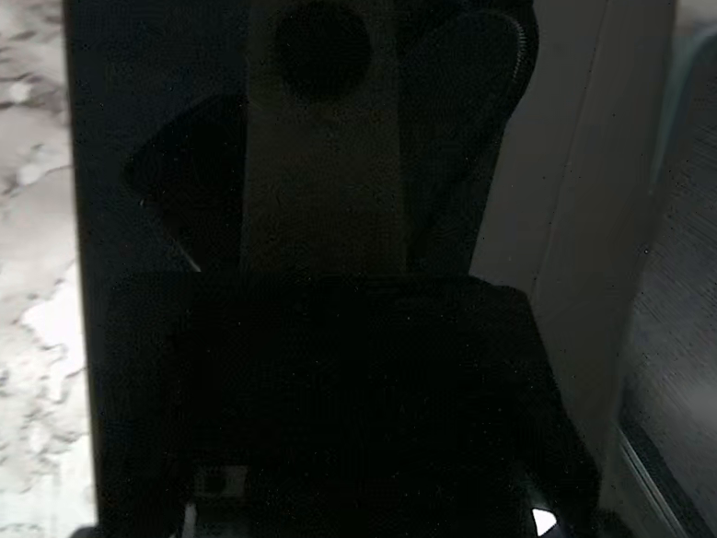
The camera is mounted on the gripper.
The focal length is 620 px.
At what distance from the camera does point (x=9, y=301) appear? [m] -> Around 0.143 meters.
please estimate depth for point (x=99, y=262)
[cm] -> I'd say 7.8 centimeters.
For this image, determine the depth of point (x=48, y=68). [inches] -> About 4.9 inches from the camera.
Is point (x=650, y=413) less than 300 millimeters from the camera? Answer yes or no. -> yes
